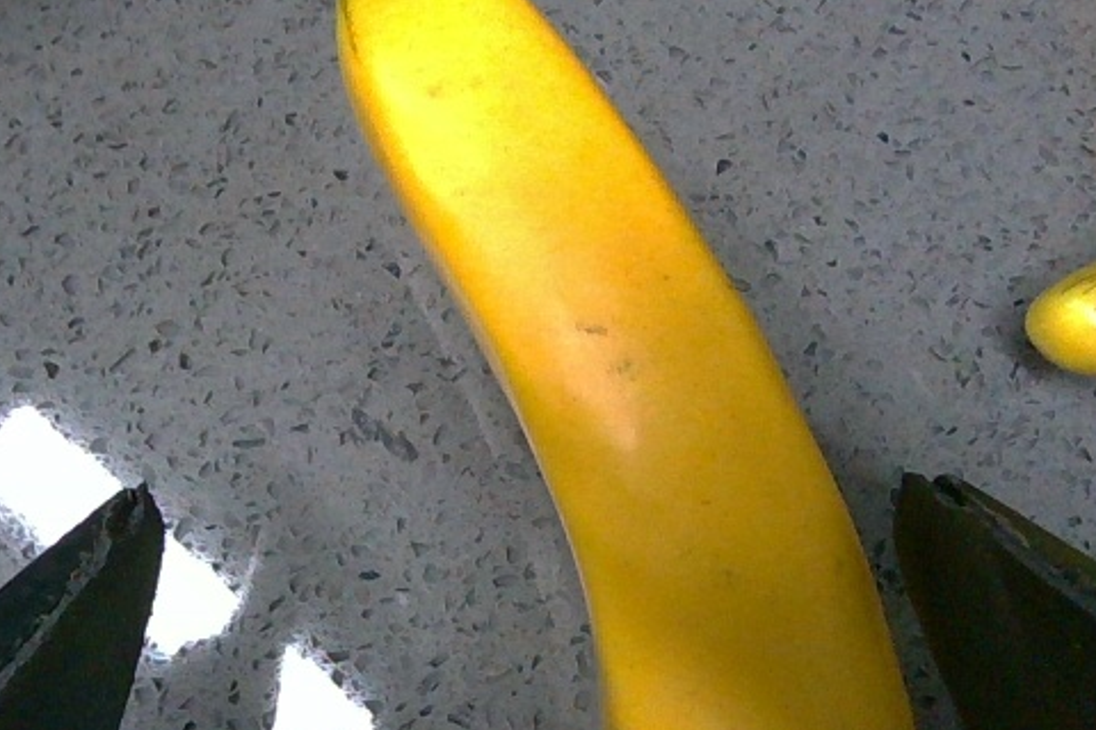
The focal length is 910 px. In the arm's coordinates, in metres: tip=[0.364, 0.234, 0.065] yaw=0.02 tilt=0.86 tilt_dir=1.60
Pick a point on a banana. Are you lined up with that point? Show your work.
Banana: pixel (610, 359)
Spot straight below the gripper: (479, 536)
Offset right in the image ~ 0.013 m
Offset up in the image ~ 0.017 m
Image right, in the arm's axes = (cos(yaw), sin(yaw)) = (cos(0.02), sin(0.02)) = (1.000, 0.020)
Image up, in the arm's axes = (-sin(yaw), cos(yaw)) = (-0.020, 1.000)
Move = offset right * image right + offset up * image up = 0.013 * (1.000, 0.020) + 0.017 * (-0.020, 1.000) = (0.013, 0.017) m
New position = tip + move = (0.364, 0.234) + (0.013, 0.017) = (0.377, 0.251) m
Length of the move = sqrt(0.013**2 + 0.017**2) = 0.021 m
Lined up (within 0.02 m)? 0.021 >= 0.02, so no
